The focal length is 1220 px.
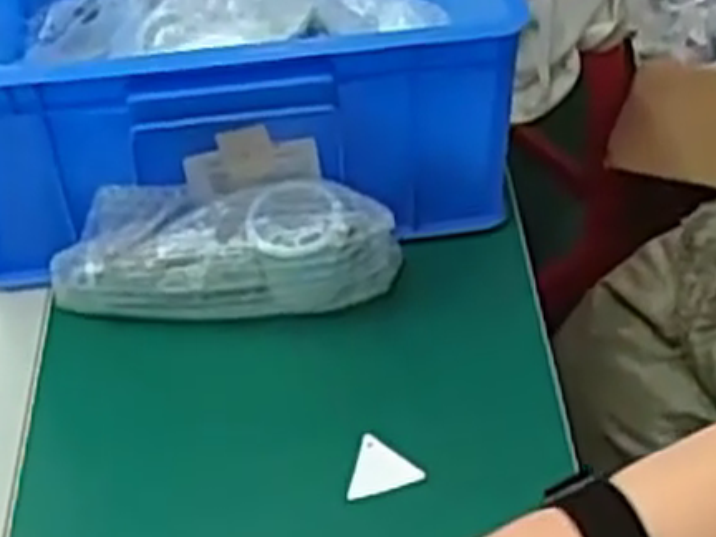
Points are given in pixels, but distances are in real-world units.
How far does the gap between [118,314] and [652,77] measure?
0.858m

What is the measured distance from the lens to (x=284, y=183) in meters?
0.733

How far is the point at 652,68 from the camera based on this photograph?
4.623 ft

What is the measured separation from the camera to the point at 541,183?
1.707 metres

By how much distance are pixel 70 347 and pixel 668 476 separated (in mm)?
401

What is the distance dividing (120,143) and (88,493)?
0.636ft

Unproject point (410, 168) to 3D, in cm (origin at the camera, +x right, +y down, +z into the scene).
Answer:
(3.2, -6.2, 74.9)

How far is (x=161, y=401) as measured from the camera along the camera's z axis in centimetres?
71.0

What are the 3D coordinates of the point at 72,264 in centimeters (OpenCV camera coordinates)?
(-16.8, -0.3, 72.3)

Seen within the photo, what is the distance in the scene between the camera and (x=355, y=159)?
28.92 inches

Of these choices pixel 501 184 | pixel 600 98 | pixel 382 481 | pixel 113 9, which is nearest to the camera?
pixel 382 481

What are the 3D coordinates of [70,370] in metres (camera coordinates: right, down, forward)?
(-0.165, 0.058, 0.710)

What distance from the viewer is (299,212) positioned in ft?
2.331

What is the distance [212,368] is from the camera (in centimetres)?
72.0

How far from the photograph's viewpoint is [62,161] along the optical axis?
0.704 metres

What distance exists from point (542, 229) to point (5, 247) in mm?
1136

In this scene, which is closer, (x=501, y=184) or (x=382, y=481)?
(x=382, y=481)

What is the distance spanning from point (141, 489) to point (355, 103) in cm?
24.7

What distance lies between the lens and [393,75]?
68.7 centimetres

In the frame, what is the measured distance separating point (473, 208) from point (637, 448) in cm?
39.0

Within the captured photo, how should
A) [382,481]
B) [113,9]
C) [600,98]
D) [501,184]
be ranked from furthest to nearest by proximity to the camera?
1. [600,98]
2. [113,9]
3. [501,184]
4. [382,481]

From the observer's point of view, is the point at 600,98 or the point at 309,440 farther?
the point at 600,98
